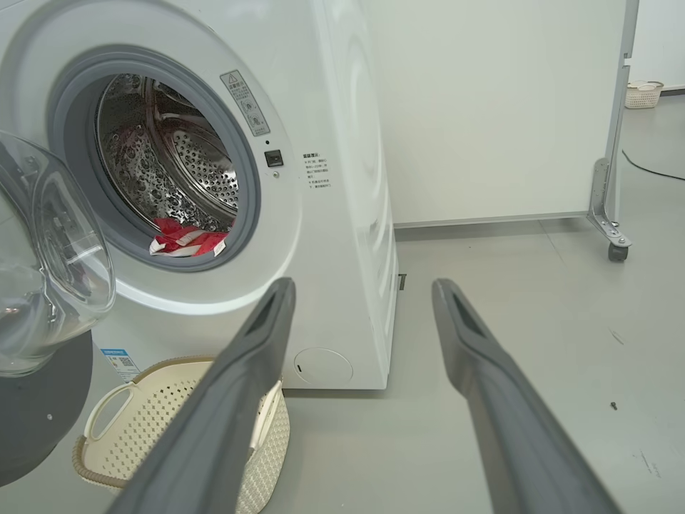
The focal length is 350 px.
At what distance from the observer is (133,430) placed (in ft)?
1.856

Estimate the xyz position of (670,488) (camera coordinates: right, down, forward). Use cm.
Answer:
(43.9, 30.9, 41.2)

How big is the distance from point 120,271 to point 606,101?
1116 mm

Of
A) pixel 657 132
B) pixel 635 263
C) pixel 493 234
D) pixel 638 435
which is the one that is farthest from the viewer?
pixel 657 132

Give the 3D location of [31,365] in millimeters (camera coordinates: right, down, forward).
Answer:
(-320, 112, 344)

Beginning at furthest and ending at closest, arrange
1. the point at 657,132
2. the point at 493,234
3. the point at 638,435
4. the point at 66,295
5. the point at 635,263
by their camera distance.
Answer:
the point at 657,132
the point at 493,234
the point at 635,263
the point at 638,435
the point at 66,295

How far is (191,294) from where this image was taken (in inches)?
23.62

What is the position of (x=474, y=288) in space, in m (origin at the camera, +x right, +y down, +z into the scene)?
(0.338, 0.079, 0.885)

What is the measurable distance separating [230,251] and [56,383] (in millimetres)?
268

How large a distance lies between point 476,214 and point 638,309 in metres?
0.473

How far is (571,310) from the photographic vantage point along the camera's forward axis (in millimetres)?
753

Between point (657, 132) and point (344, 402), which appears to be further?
point (657, 132)

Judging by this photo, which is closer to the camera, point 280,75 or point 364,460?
point 280,75

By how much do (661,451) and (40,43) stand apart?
39.48 inches

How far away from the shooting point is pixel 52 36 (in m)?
0.431

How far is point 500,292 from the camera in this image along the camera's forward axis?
0.853 m

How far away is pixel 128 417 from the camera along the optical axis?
1.846ft

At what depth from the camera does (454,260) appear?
3.362ft

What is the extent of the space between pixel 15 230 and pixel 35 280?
5.2 centimetres

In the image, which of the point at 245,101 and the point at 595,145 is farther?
the point at 595,145

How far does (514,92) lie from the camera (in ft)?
2.823

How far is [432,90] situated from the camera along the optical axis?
897mm

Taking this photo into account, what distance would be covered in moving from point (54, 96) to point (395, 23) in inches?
27.84
